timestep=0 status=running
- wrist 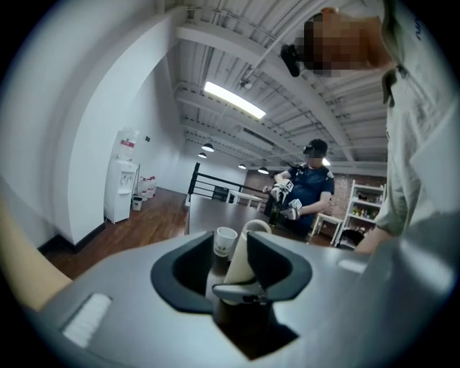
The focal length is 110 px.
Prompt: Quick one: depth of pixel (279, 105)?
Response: About 2.03m from the camera.

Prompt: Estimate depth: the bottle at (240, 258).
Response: Approximately 0.18m.

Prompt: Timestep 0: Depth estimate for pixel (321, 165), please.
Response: Its depth is about 0.84m.

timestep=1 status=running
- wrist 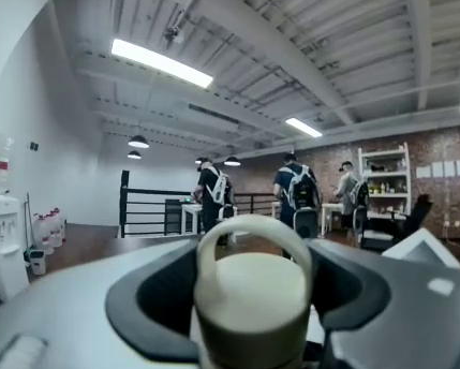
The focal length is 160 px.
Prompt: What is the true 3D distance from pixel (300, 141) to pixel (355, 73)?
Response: Straight line: 2.69m.

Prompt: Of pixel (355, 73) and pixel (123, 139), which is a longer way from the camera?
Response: The farther one is pixel (123, 139).

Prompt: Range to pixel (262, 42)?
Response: Its depth is about 1.24m.

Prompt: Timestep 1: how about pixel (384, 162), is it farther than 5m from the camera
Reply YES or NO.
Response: NO

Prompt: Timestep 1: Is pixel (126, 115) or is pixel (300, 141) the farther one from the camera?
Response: Probably pixel (300, 141).

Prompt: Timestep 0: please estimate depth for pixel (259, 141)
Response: The depth is 3.67m.

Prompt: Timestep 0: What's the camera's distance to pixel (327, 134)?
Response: Approximately 2.26m.

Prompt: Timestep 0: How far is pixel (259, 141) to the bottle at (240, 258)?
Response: About 3.95m apart.

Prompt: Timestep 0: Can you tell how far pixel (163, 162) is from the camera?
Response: Estimated at 3.41m.

